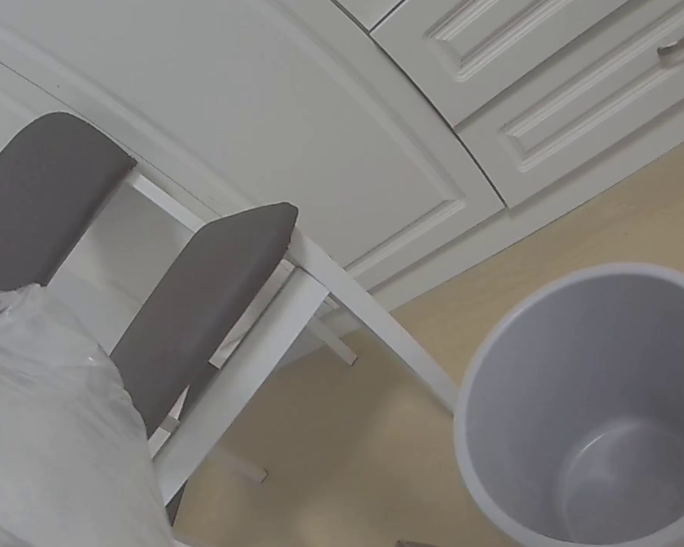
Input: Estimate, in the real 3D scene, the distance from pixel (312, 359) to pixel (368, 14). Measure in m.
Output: 0.732 metres.
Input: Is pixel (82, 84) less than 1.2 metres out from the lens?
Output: Yes.
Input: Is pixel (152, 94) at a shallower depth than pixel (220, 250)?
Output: No.
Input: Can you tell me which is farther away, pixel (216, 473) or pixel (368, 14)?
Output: Pixel (216, 473).
